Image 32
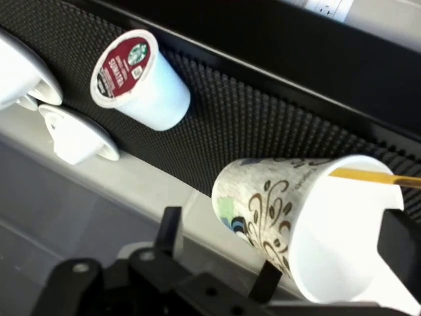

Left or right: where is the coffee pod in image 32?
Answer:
Left
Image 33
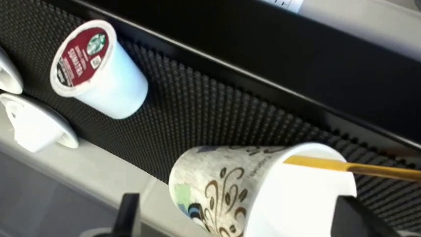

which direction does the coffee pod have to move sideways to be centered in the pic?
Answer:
Right
